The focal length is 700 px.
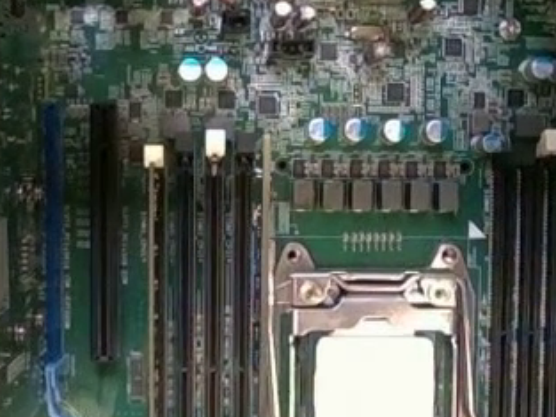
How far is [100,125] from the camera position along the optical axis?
0.24 meters

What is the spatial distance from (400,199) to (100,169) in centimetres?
10.7

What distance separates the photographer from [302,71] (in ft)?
0.83

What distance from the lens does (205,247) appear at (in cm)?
24.7

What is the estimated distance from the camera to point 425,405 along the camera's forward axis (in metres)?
0.25

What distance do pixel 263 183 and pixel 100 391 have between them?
9.5 cm

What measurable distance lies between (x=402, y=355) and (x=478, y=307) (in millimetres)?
35

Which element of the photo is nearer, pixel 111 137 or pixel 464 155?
pixel 111 137

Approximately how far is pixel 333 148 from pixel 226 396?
0.10 m

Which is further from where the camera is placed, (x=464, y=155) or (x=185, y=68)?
(x=464, y=155)

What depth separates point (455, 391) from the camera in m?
0.26

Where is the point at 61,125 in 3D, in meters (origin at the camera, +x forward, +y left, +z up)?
(0.244, 0.077, 0.030)

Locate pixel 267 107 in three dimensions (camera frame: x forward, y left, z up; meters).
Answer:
(0.252, 0.004, 0.036)

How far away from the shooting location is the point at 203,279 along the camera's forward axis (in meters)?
0.25

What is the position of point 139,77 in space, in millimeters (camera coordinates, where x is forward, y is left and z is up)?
(247, 50, 47)

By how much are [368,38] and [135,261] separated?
115 mm

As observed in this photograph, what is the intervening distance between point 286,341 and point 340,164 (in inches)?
2.62

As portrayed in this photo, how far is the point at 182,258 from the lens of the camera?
9.67 inches

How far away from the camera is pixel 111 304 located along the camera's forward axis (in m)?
0.24

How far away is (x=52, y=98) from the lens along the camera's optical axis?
0.24 meters
